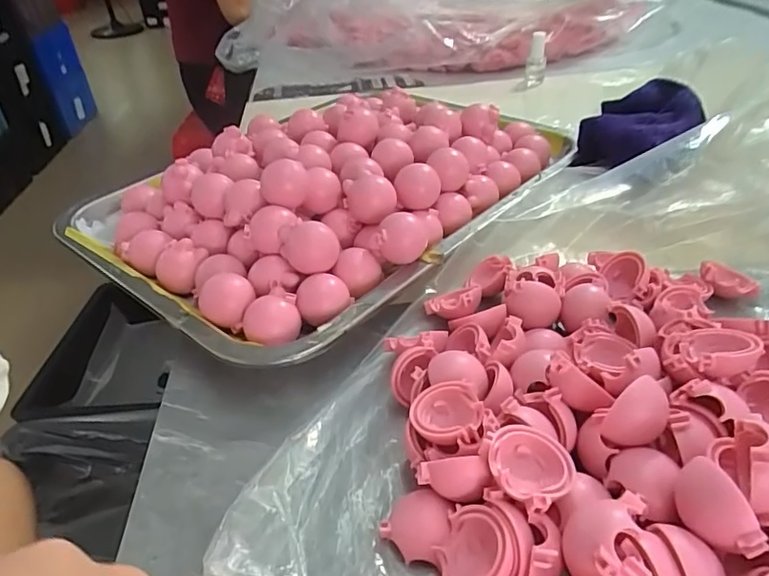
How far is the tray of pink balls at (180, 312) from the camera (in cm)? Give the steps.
Edge pixels: (54, 234), (574, 153)
Real size ≈ 38.3 cm
Size in the image = √((574 − 54)² + (234 − 153)²) = 526 px
Focal length ≈ 540 px
Distance = focal length × real size ÷ size in the image = 540 × 38.3 ÷ 526 = 39.3 cm
